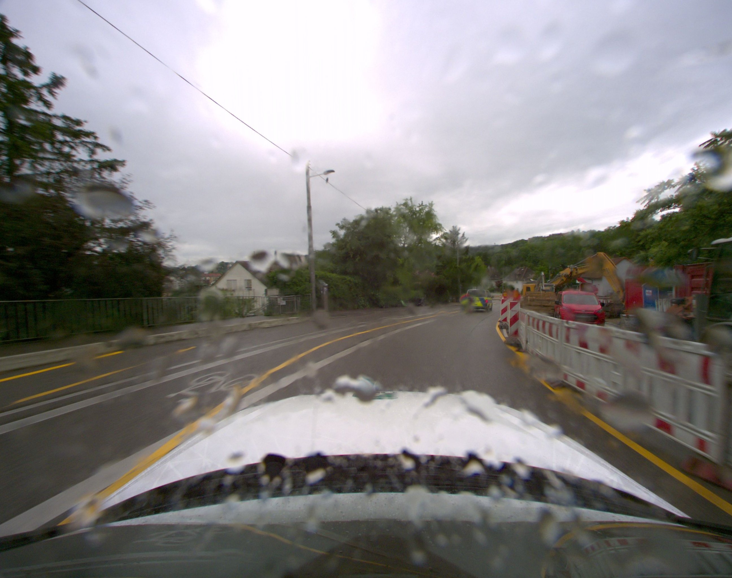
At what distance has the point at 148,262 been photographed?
9.97 m

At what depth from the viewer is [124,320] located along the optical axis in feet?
32.8

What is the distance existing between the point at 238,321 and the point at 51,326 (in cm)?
490

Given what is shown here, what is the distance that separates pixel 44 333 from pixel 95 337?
3.54 ft

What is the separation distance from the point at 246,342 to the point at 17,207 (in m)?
7.01

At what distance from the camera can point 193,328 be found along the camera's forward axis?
9.23 metres

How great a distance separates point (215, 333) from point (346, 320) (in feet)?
19.9

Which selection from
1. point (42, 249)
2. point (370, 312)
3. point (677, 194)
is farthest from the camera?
point (370, 312)

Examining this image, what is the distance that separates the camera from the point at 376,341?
25.9ft

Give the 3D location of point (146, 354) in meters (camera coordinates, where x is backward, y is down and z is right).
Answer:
(-6.05, 1.46, -4.95)

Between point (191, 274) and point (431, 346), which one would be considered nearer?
point (431, 346)

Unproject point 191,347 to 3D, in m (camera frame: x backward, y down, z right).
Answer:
(-6.72, 1.46, -4.41)

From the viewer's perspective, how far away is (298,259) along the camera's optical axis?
63.2 meters

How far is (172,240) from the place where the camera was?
10.00 m

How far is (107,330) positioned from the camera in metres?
8.47

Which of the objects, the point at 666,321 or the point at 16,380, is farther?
the point at 666,321

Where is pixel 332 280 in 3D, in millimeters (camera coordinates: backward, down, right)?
(-18622, -438, -2616)

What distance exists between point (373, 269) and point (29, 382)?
18.5 meters

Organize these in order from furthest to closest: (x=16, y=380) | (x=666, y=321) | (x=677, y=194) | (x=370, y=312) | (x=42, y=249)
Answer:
(x=370, y=312) > (x=677, y=194) > (x=42, y=249) > (x=666, y=321) > (x=16, y=380)

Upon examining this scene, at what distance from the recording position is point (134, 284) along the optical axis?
8791 millimetres

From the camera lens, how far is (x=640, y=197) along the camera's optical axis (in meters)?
9.57

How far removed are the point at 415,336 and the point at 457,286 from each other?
4498 cm

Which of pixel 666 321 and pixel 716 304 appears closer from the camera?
pixel 716 304
